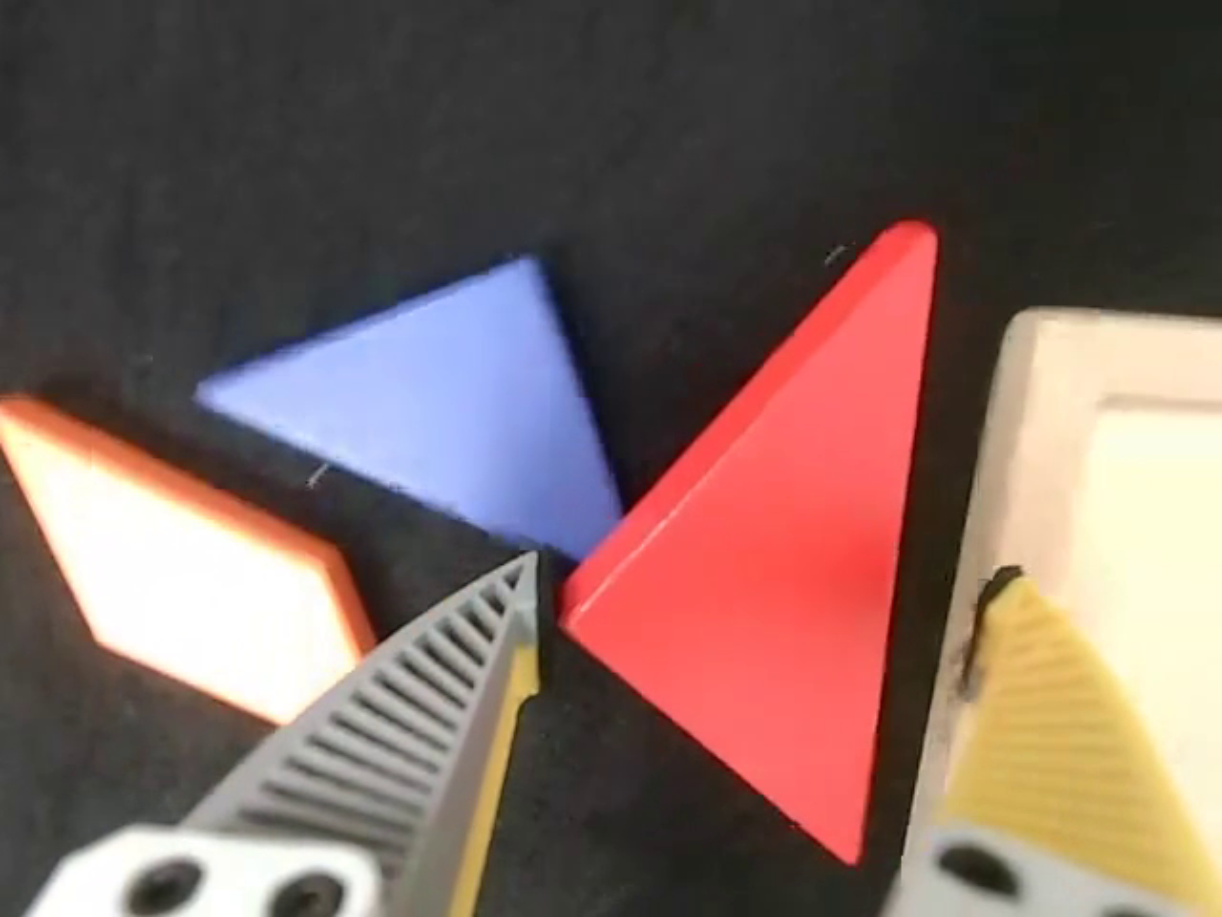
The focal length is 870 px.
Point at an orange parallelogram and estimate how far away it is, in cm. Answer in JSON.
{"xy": [172, 575], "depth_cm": 12.1}
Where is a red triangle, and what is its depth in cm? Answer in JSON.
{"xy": [793, 480], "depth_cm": 11.6}
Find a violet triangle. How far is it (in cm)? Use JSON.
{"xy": [440, 413], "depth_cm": 11.8}
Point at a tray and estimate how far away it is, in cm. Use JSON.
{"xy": [997, 428], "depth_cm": 12.0}
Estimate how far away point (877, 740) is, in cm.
13.6
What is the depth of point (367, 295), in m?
0.118
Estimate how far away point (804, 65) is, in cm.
10.9
